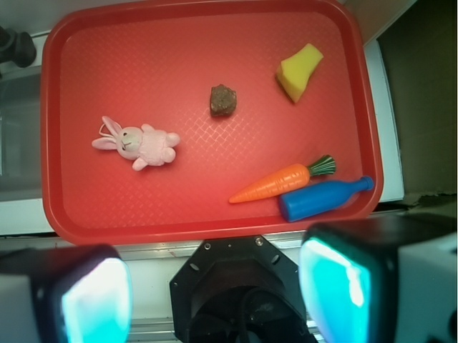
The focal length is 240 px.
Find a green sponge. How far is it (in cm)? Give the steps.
Location: (300, 71)
Edge pixels: (284, 91), (311, 43)
Size in pixels = √((311 − 284)² + (91 − 43)²) = 55 px
Actual size ≈ 7.1 cm
Distance = focal length × actual size ÷ size in pixels = 240 × 7.1 ÷ 55 = 31.0 cm
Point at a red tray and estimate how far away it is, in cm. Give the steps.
Location: (200, 229)
Edge pixels: (41, 129), (372, 105)
Size in pixels = √((372 − 41)² + (129 − 105)²) = 332 px
Actual size ≈ 41.2 cm
Distance = focal length × actual size ÷ size in pixels = 240 × 41.2 ÷ 332 = 29.8 cm
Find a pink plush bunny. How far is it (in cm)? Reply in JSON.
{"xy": [139, 142], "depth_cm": 27.3}
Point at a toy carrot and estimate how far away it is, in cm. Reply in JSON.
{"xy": [275, 184], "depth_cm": 27.4}
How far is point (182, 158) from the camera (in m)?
0.291
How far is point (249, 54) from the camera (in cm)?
30.0
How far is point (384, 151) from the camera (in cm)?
30.1
